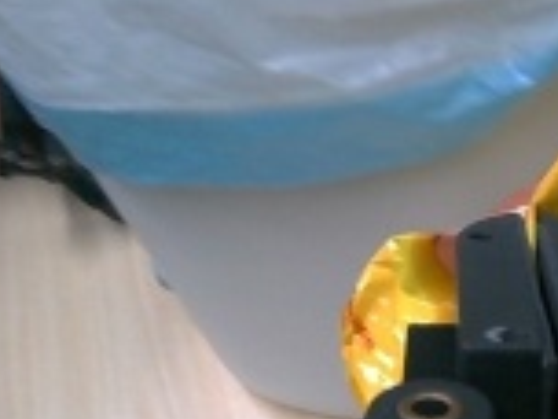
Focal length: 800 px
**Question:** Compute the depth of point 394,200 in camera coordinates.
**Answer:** 9.0 inches

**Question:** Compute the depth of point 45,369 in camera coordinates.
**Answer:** 15.6 inches

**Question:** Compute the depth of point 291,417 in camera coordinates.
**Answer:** 13.4 inches

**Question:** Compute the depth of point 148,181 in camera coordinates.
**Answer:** 8.8 inches

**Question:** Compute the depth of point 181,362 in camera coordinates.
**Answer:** 14.8 inches

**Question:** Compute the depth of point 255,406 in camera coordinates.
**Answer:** 13.7 inches

